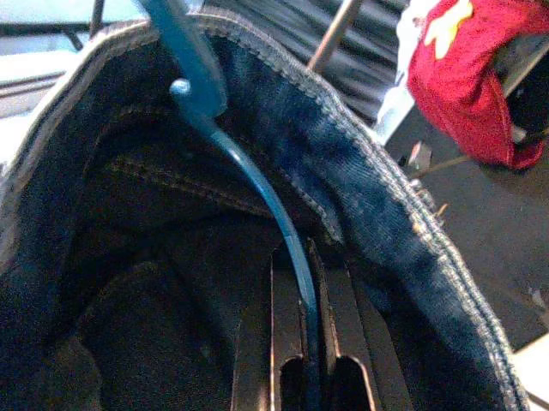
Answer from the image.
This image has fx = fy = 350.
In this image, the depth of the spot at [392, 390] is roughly 0.06 m.
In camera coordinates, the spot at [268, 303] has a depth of 0.08 m.
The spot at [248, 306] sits 0.08 m from the camera.
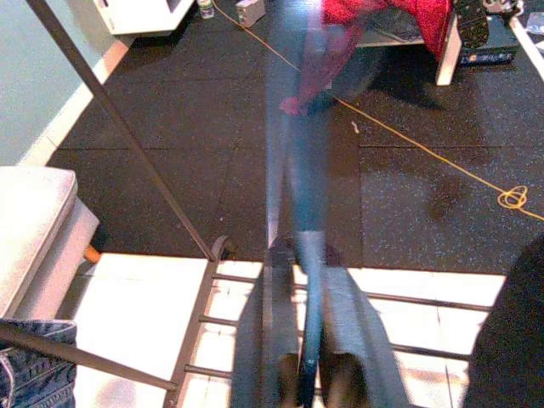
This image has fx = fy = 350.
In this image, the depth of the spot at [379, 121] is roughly 1.25 m.
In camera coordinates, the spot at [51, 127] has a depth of 1.36 m.
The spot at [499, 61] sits 1.36 m from the camera.
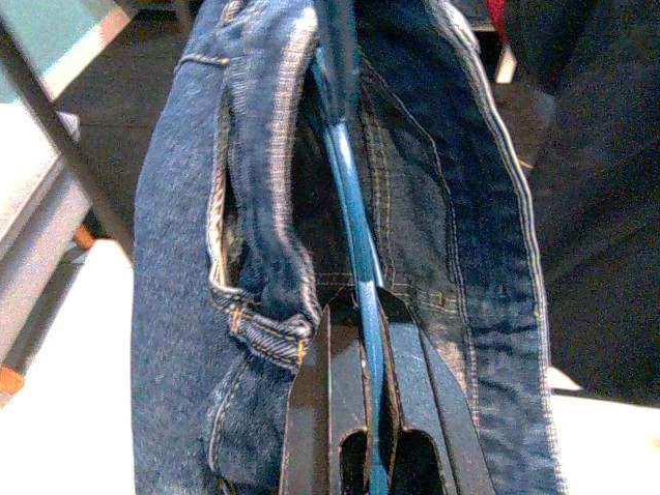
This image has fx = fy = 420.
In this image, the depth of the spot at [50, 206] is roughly 0.79 m.
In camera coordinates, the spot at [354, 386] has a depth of 0.07 m.
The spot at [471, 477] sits 0.06 m from the camera.
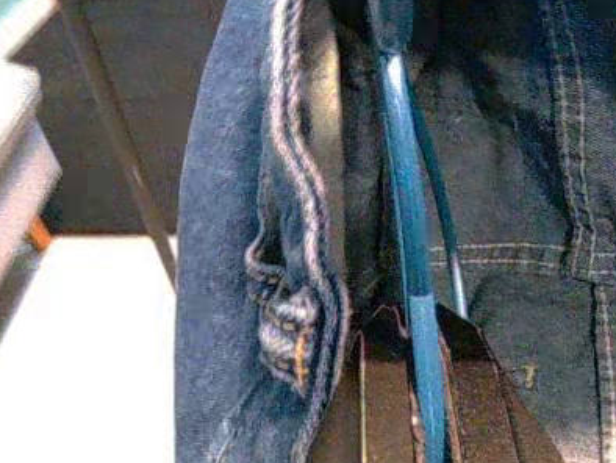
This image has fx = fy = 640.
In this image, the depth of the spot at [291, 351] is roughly 0.10 m.
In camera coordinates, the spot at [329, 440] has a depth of 0.07 m.
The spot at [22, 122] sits 0.98 m from the camera.
